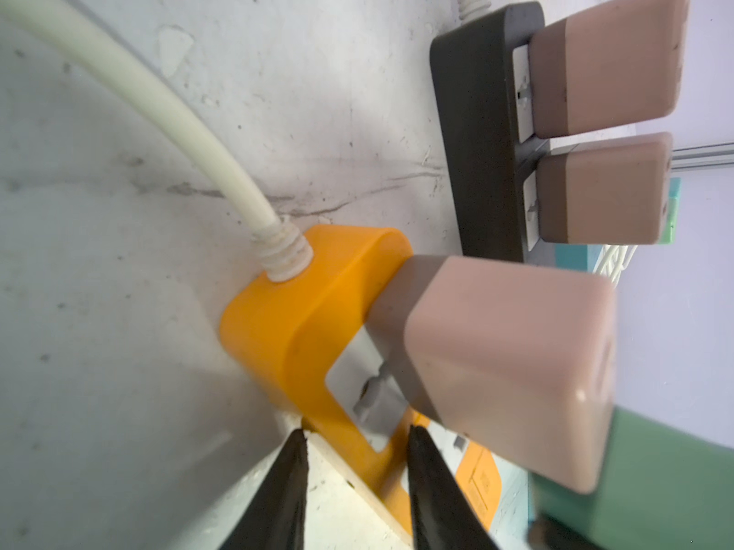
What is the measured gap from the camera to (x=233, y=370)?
87 millimetres

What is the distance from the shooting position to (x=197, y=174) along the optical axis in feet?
0.24

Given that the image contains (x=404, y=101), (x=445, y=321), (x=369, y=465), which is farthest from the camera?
(x=404, y=101)

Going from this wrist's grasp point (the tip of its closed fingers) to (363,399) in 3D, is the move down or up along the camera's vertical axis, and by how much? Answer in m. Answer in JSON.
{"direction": "up", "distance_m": 0.019}

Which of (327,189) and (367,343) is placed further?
(327,189)

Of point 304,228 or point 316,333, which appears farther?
point 304,228

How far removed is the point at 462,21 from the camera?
0.485ft

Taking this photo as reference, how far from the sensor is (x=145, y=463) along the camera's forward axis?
74 millimetres

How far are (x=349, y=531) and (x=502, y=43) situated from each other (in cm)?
18.9

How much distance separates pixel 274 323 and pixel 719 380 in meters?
0.82

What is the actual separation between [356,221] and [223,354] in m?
0.06

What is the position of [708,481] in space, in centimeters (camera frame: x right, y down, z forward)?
(6.9, 3.9, 6.5)

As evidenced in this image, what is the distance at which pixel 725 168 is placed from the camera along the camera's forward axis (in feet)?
2.04

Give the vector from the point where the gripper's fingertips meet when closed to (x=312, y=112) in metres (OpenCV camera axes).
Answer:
(-0.014, -0.097, 0.001)

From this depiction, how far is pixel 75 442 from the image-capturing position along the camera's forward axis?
64 mm

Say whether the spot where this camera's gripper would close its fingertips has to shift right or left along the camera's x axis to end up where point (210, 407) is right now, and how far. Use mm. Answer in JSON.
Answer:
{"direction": "left", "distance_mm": 39}

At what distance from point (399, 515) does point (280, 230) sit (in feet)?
0.29

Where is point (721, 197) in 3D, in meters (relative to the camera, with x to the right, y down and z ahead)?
(0.688, -0.141, 0.615)

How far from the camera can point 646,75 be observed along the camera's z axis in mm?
111

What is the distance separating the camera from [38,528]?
6.2 centimetres

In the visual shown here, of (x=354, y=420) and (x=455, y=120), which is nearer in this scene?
(x=354, y=420)

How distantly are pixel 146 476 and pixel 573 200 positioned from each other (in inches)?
7.14

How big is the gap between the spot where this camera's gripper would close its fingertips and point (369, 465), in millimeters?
10

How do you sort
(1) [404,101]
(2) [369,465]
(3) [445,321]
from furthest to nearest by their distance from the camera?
(1) [404,101] > (2) [369,465] > (3) [445,321]

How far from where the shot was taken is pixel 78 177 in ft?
0.20

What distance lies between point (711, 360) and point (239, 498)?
81.4 centimetres

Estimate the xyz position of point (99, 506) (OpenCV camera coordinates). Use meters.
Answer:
(-0.060, 0.049, 0.068)
